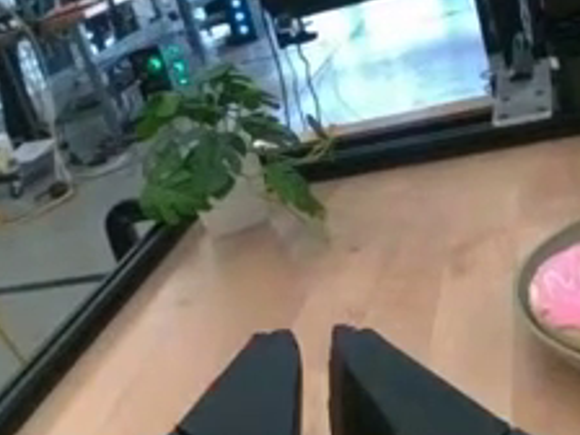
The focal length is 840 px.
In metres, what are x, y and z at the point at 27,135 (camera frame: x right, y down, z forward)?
(-1.353, -0.419, 4.212)

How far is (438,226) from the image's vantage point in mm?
642

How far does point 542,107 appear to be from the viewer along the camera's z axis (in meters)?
0.76

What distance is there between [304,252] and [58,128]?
3.77 m

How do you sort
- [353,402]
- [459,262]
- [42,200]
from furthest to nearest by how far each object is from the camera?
[42,200], [459,262], [353,402]

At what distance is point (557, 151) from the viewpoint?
720 millimetres

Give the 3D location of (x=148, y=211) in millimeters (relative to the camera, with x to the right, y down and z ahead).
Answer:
(-125, -6, 730)

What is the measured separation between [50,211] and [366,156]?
3.12 m

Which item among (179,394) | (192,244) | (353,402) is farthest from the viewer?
(192,244)

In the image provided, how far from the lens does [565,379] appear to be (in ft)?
1.41

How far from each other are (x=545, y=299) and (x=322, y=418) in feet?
0.43

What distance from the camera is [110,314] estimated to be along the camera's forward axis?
25.51 inches

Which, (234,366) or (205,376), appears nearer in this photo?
(234,366)

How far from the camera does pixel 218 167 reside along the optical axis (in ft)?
2.32

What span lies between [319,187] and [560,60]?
0.780 feet

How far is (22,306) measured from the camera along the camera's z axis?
280.2cm

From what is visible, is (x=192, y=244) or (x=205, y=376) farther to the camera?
(x=192, y=244)

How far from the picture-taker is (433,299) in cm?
53.7

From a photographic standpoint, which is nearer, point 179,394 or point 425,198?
point 179,394

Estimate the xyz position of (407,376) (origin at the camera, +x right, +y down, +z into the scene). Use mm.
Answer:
(12, 17, 91)

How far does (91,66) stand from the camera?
13.862 ft

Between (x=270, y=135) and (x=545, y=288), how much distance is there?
34.8 centimetres

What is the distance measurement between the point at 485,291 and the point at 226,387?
1.516ft
